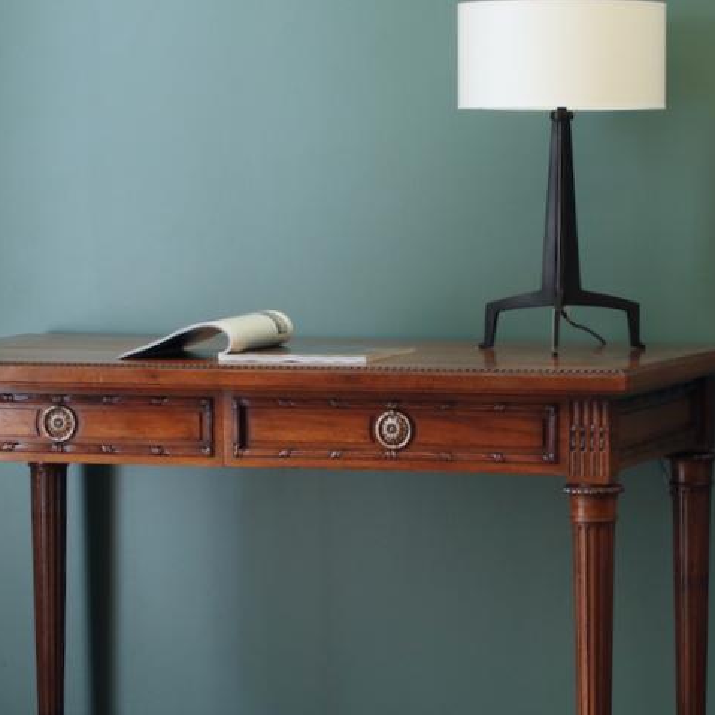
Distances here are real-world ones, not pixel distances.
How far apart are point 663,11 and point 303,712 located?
143 centimetres

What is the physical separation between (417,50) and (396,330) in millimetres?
499

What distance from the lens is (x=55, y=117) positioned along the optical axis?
175 inches

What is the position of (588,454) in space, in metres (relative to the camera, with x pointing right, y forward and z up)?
(0.34, 3.50, -0.14)

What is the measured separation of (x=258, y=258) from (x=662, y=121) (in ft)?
2.54

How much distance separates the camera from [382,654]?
14.1ft

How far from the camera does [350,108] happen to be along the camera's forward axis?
14.1 feet

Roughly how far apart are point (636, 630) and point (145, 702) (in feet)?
3.07

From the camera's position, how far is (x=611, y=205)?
4.16 metres

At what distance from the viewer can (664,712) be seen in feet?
13.7

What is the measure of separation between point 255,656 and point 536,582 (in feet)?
1.80

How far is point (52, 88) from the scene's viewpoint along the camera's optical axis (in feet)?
14.6

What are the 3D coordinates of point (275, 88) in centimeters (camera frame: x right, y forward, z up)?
(-15, 433, 49)

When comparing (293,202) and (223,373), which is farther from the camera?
(293,202)

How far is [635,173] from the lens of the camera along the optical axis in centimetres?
415

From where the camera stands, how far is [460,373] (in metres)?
3.51

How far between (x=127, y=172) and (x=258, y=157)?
0.85ft

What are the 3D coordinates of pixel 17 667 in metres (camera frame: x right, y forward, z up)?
(-0.65, 4.51, -0.59)

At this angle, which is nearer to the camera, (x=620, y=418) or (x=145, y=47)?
(x=620, y=418)

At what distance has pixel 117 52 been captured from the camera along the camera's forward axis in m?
4.42

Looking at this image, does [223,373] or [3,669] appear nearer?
[223,373]
